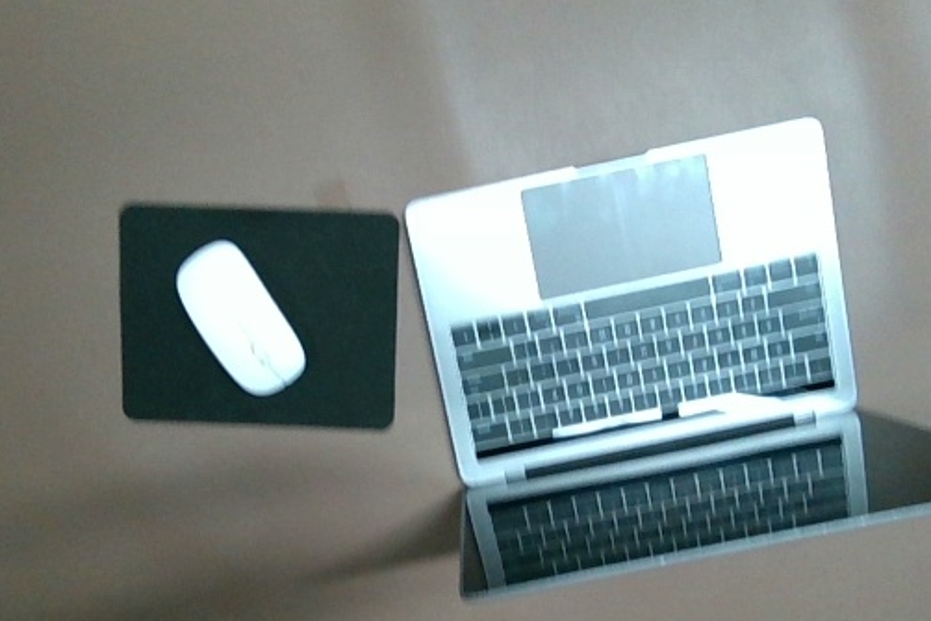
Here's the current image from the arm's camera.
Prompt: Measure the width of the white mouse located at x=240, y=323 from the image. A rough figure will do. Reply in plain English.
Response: The estimated width of the white mouse located at x=240, y=323 is 2in.

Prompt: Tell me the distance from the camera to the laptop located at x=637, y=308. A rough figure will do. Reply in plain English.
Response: The image puts the laptop located at x=637, y=308 at a depth of 21in.

